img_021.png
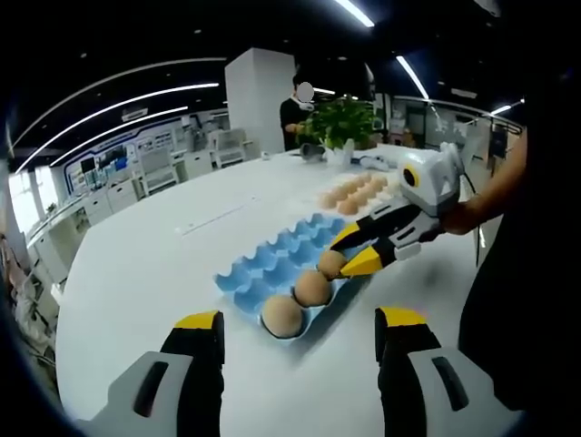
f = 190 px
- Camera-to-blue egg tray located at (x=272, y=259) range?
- It's roughly 28.2 cm from the lens.
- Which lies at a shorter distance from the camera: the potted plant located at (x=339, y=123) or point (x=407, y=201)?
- The closer one is point (x=407, y=201).
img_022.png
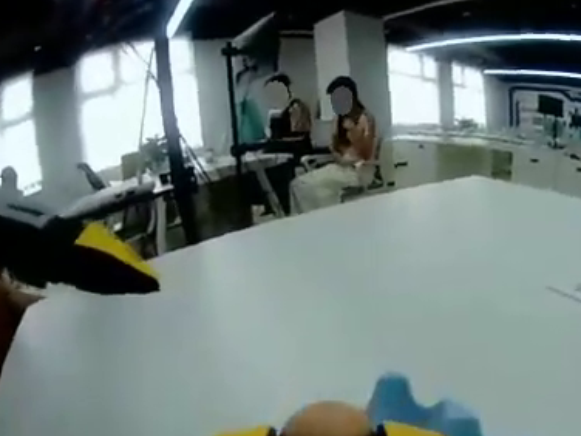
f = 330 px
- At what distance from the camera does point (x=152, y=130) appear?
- I'd say 326.6 cm.
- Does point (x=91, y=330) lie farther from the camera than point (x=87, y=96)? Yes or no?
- No.
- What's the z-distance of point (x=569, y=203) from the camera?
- Estimated at 56.6 cm.
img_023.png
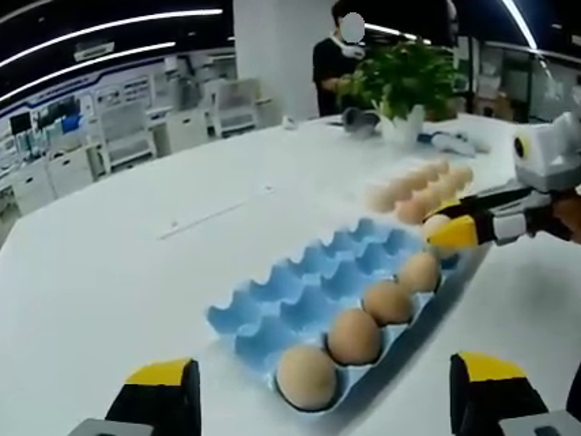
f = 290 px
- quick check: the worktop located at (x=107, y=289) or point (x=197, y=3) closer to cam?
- It's the worktop located at (x=107, y=289).
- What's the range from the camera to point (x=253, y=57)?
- 320.3 cm or so.
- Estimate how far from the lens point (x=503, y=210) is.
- Somewhere near 21.9 cm.
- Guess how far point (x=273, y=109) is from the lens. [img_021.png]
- Roughly 291.1 cm from the viewpoint.
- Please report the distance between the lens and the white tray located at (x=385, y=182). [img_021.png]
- Close to 49.6 cm.
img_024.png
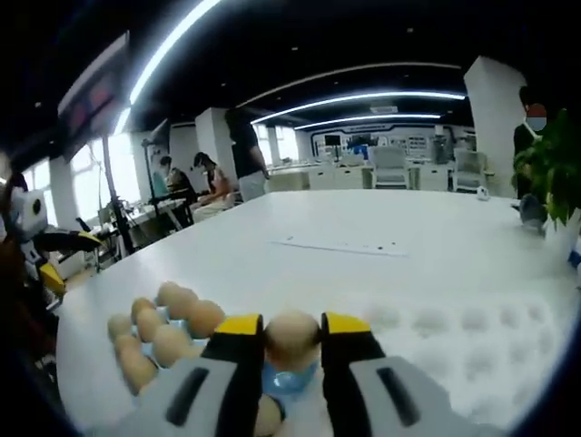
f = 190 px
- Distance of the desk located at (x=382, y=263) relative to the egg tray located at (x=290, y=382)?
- Somewhere around 23.5 cm.
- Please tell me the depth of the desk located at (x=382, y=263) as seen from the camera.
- It's 28.0 cm away.
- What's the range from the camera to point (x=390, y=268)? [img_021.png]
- It's 27.0 cm away.
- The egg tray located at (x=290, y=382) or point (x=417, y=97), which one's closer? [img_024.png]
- I'd say the egg tray located at (x=290, y=382).
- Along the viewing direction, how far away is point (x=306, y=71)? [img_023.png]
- Point (x=306, y=71) sits about 304.1 cm away.
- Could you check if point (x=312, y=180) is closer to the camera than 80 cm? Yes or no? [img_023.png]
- Yes.
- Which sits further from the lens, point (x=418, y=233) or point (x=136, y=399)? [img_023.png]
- That would be point (x=418, y=233).
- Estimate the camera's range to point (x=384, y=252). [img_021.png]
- 19.5 cm or so.
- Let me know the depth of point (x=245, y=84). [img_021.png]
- Looks like 267.8 cm.
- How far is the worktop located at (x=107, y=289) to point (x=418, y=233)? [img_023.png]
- The distance is about 41.2 cm.
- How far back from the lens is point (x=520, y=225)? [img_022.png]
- About 45.0 cm from the camera.
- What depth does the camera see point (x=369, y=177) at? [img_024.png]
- 238.5 cm.
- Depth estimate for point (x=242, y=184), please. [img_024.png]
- It's 175.7 cm away.
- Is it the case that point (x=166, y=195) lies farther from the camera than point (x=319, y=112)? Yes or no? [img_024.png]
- No.
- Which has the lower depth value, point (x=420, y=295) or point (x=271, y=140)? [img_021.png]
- Point (x=420, y=295) is closest.
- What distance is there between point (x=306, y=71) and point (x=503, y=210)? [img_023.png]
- Close to 328.5 cm.
